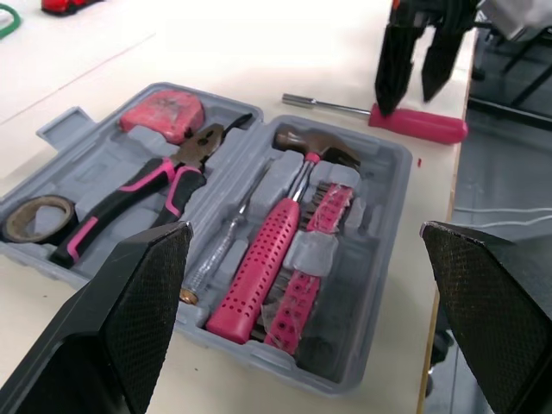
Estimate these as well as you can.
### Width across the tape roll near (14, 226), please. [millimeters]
45 millimeters, roughly.

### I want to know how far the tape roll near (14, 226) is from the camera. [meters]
Depth: 0.214 meters.

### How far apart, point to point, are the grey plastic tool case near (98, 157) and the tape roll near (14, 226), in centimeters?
Just about 7.8 centimeters.

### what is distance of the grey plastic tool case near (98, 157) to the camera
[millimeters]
The grey plastic tool case near (98, 157) sits about 265 millimeters away.

